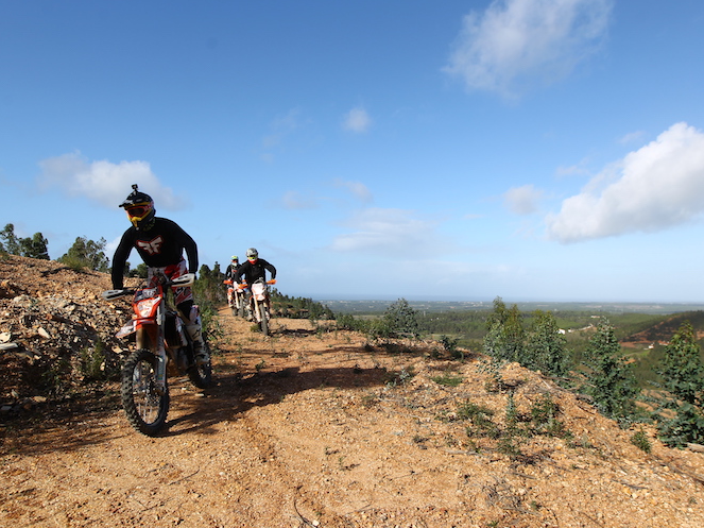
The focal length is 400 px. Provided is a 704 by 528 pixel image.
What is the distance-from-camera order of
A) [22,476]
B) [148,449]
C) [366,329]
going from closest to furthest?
1. [22,476]
2. [148,449]
3. [366,329]

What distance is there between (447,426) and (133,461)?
354 centimetres

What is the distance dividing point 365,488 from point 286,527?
0.86m

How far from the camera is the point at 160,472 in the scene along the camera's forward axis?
12.3 feet

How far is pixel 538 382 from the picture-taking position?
278 inches

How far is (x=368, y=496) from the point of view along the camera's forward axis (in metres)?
3.37

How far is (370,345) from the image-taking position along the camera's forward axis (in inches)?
443

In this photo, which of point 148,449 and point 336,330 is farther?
point 336,330

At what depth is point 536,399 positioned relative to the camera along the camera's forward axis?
241 inches

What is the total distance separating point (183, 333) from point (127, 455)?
1745mm

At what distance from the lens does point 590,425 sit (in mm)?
5693

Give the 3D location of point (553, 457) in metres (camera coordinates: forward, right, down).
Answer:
(4.28, 2.12, 2.04)

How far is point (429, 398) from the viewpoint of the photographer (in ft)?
21.1

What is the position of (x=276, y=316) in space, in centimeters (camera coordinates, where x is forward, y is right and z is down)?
(1957, -366, 256)

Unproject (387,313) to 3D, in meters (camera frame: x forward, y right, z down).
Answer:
(13.68, 1.18, 1.71)

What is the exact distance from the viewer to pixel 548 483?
363cm

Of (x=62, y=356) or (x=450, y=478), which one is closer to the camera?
(x=450, y=478)

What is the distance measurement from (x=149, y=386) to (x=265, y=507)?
2.47 m

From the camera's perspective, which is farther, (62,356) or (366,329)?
(366,329)

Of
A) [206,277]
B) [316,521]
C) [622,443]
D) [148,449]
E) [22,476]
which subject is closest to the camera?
[316,521]

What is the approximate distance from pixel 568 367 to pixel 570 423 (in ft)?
39.1

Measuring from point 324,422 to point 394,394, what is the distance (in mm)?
1711

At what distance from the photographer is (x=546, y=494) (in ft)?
11.3
